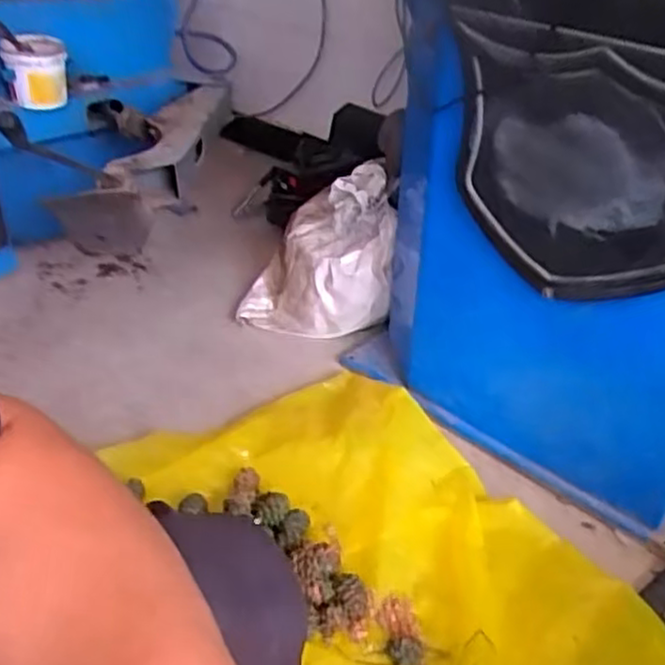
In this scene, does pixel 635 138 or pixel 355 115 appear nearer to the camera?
pixel 635 138

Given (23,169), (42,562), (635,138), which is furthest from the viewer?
(23,169)

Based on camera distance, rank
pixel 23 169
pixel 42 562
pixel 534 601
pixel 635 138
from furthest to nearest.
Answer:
1. pixel 23 169
2. pixel 534 601
3. pixel 635 138
4. pixel 42 562

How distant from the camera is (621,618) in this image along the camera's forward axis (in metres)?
0.882

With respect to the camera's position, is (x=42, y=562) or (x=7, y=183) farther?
(x=7, y=183)

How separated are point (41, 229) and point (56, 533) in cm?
155.9

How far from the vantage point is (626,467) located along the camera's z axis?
1.076 metres

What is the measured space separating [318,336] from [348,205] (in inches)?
10.86

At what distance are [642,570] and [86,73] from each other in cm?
148.8

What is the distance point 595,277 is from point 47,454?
2.558 ft

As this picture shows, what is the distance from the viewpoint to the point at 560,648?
87.4cm

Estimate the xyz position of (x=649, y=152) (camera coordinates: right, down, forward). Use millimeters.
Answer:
(362, -205, 835)

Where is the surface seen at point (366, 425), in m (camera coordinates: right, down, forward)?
(0.055, 0.150, 1.181)

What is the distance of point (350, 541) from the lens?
1.052m

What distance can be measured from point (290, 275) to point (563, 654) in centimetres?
86.2

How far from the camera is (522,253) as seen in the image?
1005 mm

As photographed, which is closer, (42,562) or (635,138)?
(42,562)

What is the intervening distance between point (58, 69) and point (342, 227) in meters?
0.625

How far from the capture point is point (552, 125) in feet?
2.954

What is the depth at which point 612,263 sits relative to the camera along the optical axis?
0.921 metres

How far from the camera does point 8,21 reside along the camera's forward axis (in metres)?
1.567

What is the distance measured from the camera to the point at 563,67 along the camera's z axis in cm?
86.5

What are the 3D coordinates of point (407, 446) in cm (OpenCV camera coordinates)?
(11.6, 17.6, 113.2)
